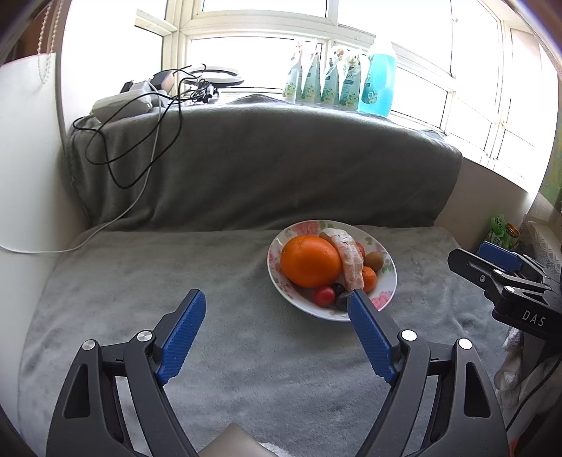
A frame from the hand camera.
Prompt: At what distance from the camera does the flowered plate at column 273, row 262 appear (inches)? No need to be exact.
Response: 11

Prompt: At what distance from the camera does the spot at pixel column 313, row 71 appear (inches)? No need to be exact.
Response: 21

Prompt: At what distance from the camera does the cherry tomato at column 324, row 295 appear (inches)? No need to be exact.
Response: 9

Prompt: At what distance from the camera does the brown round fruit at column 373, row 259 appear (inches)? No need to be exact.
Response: 11

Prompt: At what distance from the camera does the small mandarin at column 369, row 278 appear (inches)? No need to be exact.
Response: 10

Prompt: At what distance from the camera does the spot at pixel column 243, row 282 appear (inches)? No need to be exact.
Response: 11

